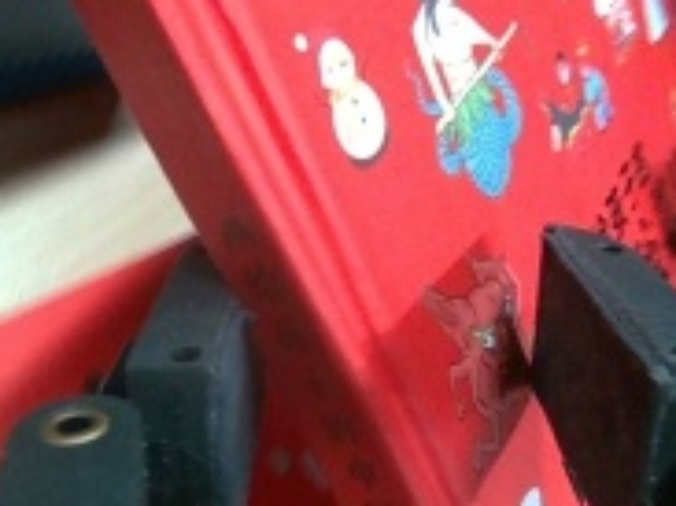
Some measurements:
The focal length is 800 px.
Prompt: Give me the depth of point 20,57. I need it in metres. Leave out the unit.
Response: 0.191

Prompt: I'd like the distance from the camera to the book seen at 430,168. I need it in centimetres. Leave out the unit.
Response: 9.8

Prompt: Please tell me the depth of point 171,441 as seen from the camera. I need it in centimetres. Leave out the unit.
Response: 7.3

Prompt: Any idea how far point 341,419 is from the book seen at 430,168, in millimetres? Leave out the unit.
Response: 32

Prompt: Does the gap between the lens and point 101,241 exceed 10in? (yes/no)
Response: no

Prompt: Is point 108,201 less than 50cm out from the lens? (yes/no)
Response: yes

